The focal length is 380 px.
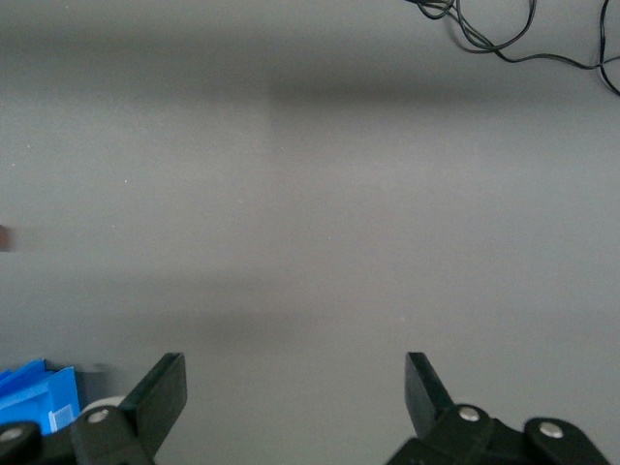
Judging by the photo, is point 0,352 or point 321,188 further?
point 0,352

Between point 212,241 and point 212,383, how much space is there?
0.222 m

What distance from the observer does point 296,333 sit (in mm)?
570

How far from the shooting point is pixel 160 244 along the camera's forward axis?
557 mm

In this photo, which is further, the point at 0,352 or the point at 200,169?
the point at 0,352

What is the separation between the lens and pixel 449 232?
55.0 centimetres

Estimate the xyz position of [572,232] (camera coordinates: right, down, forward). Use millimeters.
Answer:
(383, -3, 548)

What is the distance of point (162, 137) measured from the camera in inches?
21.22

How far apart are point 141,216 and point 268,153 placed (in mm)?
210

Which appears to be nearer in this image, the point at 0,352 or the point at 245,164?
the point at 245,164

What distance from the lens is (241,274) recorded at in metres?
0.561

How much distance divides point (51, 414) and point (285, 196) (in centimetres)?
44.7

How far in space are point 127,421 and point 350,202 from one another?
0.462m

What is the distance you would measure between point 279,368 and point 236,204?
258 mm

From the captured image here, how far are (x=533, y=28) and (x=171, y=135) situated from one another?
20.87 inches

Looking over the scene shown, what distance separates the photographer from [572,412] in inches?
22.79

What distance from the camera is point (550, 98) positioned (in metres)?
0.527

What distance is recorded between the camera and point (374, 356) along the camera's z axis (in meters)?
0.572

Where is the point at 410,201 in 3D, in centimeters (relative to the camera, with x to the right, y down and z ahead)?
(14.2, -4.8, 54.5)

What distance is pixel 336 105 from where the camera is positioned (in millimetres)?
531

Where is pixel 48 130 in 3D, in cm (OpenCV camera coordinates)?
(-38.3, -15.1, 54.0)
